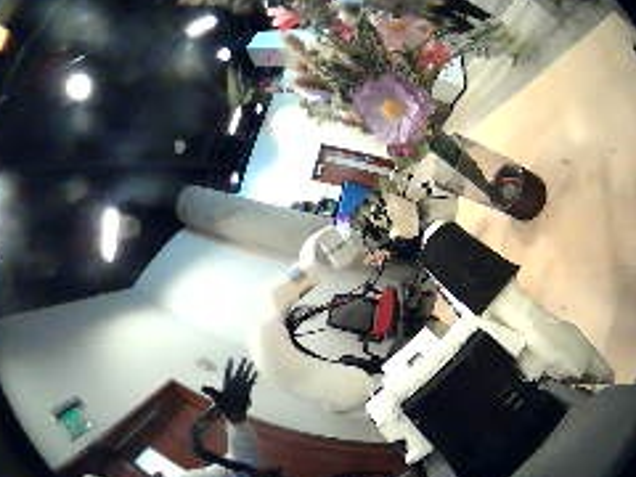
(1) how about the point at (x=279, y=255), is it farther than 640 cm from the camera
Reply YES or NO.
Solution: NO.
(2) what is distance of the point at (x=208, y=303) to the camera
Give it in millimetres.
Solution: Roughly 2035 mm from the viewpoint.
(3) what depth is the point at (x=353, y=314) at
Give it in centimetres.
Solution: Somewhere near 216.1 cm.
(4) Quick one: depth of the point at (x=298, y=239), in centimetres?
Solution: Roughly 259.3 cm.
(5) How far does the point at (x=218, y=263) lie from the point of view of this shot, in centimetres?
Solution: The depth is 253.9 cm.
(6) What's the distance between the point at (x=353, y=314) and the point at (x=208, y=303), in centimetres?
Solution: Looks like 164.0 cm.
